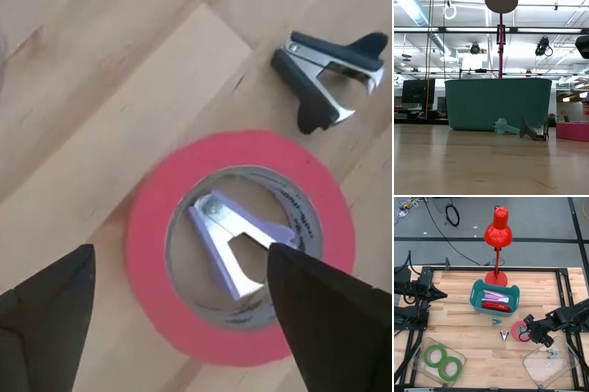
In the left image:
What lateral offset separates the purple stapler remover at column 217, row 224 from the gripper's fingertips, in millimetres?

23 mm right.

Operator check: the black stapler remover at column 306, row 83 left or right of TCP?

Right.

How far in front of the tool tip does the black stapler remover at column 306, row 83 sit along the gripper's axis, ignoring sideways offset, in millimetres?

105 mm.

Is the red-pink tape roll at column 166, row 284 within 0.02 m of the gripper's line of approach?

No.

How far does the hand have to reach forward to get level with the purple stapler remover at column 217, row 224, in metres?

0.071 m.

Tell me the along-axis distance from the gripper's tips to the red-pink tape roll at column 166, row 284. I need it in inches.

1.8 in.

